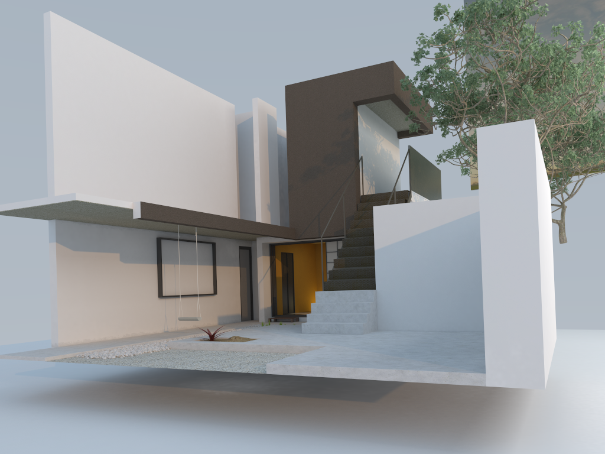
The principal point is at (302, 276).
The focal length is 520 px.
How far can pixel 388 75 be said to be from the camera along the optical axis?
1155 cm

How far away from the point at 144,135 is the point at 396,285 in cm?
612

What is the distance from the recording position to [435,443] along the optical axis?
17.0 ft

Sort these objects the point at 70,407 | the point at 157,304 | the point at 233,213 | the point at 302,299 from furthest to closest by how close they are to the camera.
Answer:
the point at 302,299 → the point at 233,213 → the point at 157,304 → the point at 70,407

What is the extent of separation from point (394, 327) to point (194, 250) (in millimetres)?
5318

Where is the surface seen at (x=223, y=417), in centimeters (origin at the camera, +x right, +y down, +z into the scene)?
(-99, 176, 652)

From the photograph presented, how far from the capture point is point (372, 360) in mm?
5745

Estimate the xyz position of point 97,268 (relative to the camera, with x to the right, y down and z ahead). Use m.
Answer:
(-3.82, -0.15, 9.73)

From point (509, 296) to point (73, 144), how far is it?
8.00 metres

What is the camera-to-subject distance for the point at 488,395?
7221 millimetres

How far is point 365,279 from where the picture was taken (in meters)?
9.97

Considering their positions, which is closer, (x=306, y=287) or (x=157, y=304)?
(x=157, y=304)

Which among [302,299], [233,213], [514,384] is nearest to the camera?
[514,384]

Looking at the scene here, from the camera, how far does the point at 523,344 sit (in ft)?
15.1

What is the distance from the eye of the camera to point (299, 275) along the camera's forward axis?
49.9 ft

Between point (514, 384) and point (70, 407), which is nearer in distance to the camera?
point (514, 384)

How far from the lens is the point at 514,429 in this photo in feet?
18.3

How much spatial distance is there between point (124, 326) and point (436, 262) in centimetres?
608

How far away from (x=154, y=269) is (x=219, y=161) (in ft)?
12.2

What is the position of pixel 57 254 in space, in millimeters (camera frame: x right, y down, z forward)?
(-4214, -376, 8975)

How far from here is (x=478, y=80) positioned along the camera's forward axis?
364 inches

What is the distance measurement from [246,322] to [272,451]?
8561mm

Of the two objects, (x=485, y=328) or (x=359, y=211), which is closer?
(x=485, y=328)
